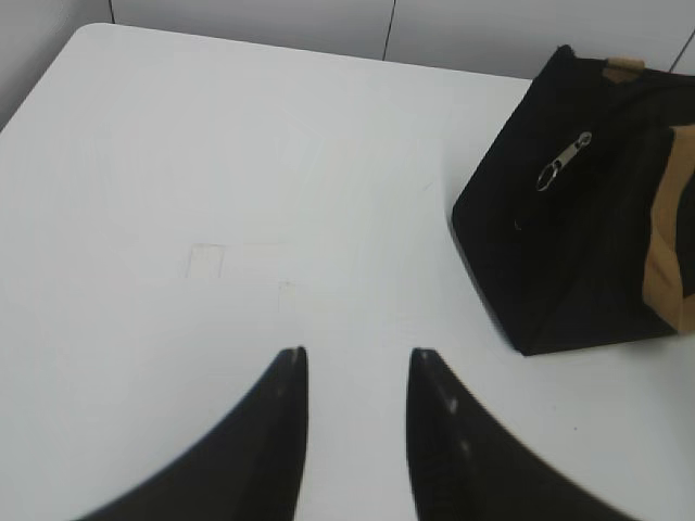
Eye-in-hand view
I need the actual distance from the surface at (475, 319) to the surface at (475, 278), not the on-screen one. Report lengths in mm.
~44 mm
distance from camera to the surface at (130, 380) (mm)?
I'd estimate 353 mm.
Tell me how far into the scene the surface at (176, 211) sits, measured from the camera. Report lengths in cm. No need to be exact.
I'd estimate 46 cm.
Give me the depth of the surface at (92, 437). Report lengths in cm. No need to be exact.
The camera is 33 cm from the surface at (92, 437).
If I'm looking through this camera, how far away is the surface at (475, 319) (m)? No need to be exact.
0.43 m or so.
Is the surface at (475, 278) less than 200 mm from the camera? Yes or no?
No
